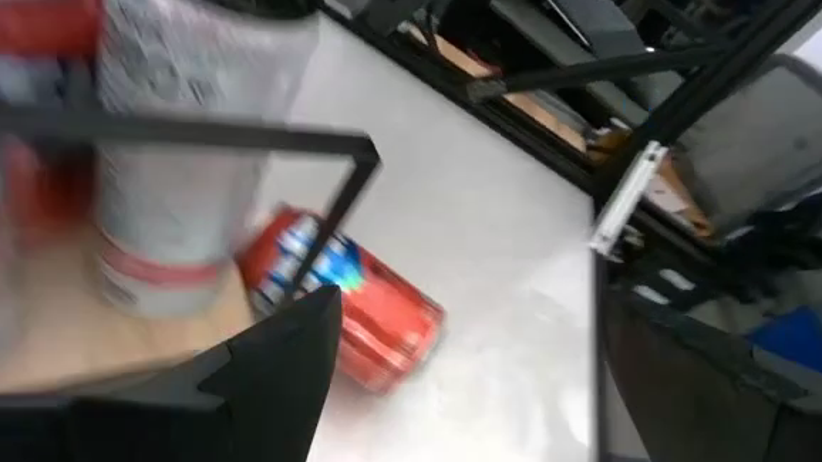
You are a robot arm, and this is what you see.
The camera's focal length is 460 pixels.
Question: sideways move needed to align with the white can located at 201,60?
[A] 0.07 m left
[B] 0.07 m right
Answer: [A] 0.07 m left

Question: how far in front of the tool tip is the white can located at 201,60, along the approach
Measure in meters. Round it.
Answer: 0.03 m

